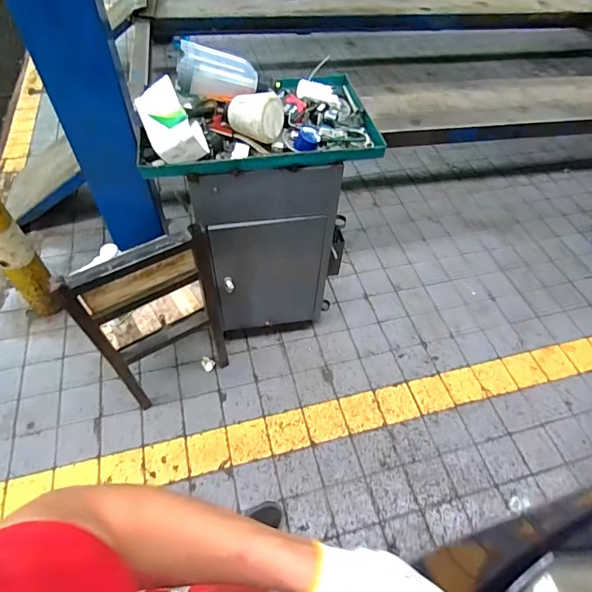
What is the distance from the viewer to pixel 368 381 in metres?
1.74

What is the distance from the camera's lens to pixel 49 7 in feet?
3.50

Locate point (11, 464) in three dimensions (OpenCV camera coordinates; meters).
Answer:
(-1.065, 0.631, 1.518)

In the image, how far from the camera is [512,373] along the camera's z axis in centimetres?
179.7

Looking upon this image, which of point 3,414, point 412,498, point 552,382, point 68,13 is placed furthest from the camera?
point 552,382

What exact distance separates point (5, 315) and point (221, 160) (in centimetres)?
147.2

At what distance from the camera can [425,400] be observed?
1697 millimetres

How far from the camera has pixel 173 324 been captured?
54.45 inches

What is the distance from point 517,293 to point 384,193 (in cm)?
98.2

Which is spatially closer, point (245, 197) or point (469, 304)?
point (245, 197)

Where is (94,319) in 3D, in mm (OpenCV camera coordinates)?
(-538, 63, 1082)

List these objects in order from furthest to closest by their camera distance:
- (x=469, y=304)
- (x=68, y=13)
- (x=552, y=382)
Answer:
(x=469, y=304) > (x=552, y=382) > (x=68, y=13)

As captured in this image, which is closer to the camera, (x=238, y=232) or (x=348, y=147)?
(x=348, y=147)

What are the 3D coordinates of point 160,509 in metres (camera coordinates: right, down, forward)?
(-0.126, 0.198, 0.375)

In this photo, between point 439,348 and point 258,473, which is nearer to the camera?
point 258,473

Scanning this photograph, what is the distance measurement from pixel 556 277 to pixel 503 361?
680 mm

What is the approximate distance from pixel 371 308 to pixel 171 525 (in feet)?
5.60

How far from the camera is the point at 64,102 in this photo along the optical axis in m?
1.22

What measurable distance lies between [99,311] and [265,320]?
0.74 meters

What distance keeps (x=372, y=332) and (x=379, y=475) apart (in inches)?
25.14

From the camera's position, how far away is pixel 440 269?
213.8cm

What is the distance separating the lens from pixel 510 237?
2301mm

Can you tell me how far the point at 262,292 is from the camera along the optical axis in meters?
1.57
